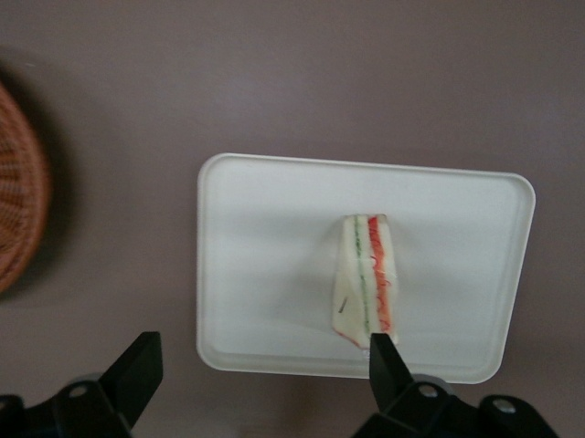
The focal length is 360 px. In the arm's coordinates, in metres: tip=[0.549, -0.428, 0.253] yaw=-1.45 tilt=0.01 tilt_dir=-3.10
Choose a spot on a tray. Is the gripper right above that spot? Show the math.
Tray: at (256, 247)
Where the gripper would land: (283, 230)
Error right in the image ≈ -0.032 m
Error up in the image ≈ -0.019 m
Image right, in the arm's axes = (cos(yaw), sin(yaw)) = (cos(-1.45), sin(-1.45)) = (0.121, -0.993)
Image up, in the arm's axes = (-sin(yaw), cos(yaw)) = (0.993, 0.121)
Move = error right × image right + error up × image up = -0.032 × (0.121, -0.993) + (-0.019) × (0.993, 0.121) = (-0.023, 0.029) m
Target = tip + move = (0.549, -0.428) + (-0.023, 0.029) = (0.526, -0.399) m
Length of the move = √((-0.023)² + 0.029²) = 0.037 m
Lined up (within 0.02 m)? 0.037 ≥ 0.02, so no
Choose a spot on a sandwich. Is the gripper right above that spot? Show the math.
Sandwich: at (365, 282)
Where the gripper would land: (283, 230)
Error right in the image ≈ 0.083 m
Error up in the image ≈ -0.042 m
Image right, in the arm's axes = (cos(yaw), sin(yaw)) = (cos(-1.45), sin(-1.45)) = (0.121, -0.993)
Image up, in the arm's axes = (-sin(yaw), cos(yaw)) = (0.993, 0.121)
Move = error right × image right + error up × image up = 0.083 × (0.121, -0.993) + (-0.042) × (0.993, 0.121) = (-0.032, -0.088) m
Target = tip + move = (0.549, -0.428) + (-0.032, -0.088) = (0.517, -0.516) m
Length of the move = √((-0.032)² + (-0.088)²) = 0.094 m
Lined up (within 0.02 m)? 0.094 ≥ 0.02, so no
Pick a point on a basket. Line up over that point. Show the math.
Basket: at (18, 214)
Where the gripper would land: (283, 230)
Error right in the image ≈ -0.289 m
Error up in the image ≈ 0.025 m
Image right, in the arm's axes = (cos(yaw), sin(yaw)) = (cos(-1.45), sin(-1.45)) = (0.121, -0.993)
Image up, in the arm's axes = (-sin(yaw), cos(yaw)) = (0.993, 0.121)
Move = error right × image right + error up × image up = -0.289 × (0.121, -0.993) + 0.025 × (0.993, 0.121) = (-0.010, 0.290) m
Target = tip + move = (0.549, -0.428) + (-0.010, 0.290) = (0.539, -0.138) m
Length of the move = √((-0.010)² + 0.290²) = 0.290 m
Lined up before the move (within 0.02 m)? 0.290 ≥ 0.02, so no
